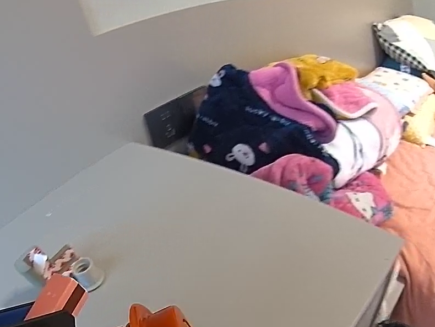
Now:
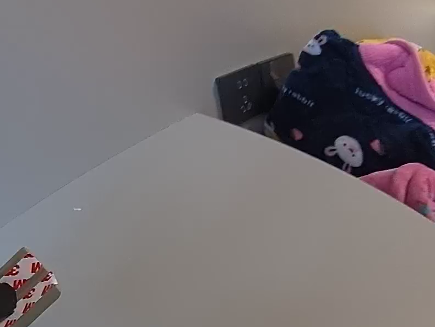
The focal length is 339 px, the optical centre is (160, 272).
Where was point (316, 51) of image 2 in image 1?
[218, 83]
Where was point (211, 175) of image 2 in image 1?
[135, 183]
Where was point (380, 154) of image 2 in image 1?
[266, 153]
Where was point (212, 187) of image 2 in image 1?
[135, 190]
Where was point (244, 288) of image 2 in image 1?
[148, 243]
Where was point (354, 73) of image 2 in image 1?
[245, 95]
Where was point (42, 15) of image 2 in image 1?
[17, 82]
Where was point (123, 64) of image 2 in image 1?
[73, 112]
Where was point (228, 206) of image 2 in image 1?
[143, 200]
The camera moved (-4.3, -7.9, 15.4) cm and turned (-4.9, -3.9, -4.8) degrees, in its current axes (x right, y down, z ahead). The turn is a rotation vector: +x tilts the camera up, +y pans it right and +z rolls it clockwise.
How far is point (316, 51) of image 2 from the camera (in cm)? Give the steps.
In image 1: (218, 83)
Lens distortion: too large to triangulate
Depth by eye ≈ 35.7 cm
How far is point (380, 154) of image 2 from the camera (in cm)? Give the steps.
In image 1: (266, 153)
Lens distortion: too large to triangulate
Depth by eye ≈ 33.7 cm
